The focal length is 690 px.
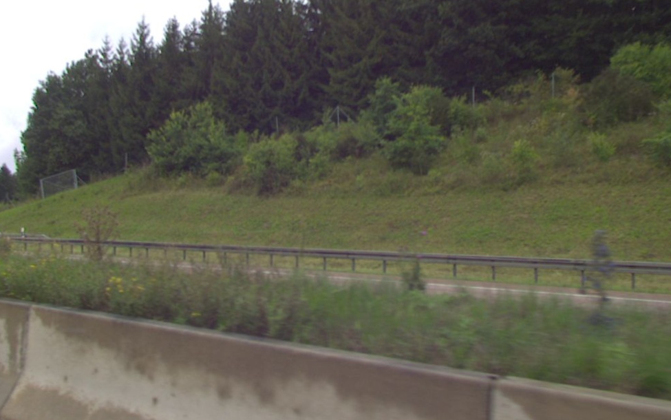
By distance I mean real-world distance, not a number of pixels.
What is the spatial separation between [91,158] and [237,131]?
24.6m

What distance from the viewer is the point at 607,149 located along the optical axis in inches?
1204

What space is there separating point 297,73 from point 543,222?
105 feet

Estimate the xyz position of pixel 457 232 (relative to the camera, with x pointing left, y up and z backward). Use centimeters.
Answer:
(-515, -94, -3018)

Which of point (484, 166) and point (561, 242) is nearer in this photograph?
point (561, 242)

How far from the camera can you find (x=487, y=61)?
47.5m

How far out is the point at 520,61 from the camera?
168 feet

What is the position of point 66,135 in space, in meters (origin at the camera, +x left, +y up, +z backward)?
(25.61, 6.85, -63.18)

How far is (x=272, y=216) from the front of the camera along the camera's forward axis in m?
38.7

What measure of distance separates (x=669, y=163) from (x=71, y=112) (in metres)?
54.4

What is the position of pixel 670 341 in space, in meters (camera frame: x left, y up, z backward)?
(-1.33, -0.51, -2.89)

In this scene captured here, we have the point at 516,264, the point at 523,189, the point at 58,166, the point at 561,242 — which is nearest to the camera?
the point at 516,264

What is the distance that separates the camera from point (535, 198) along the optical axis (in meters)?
31.0

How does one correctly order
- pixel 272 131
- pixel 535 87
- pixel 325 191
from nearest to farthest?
1. pixel 325 191
2. pixel 535 87
3. pixel 272 131

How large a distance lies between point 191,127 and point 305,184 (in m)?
12.7

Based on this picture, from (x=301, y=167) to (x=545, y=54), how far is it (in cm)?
1883

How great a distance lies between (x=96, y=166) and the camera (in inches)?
2466

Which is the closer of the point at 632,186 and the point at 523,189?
the point at 632,186

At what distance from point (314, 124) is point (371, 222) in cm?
2234

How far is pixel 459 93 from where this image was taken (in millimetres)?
50275

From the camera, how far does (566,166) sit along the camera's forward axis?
108ft

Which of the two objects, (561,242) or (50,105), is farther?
(50,105)

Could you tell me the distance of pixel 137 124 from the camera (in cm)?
6036
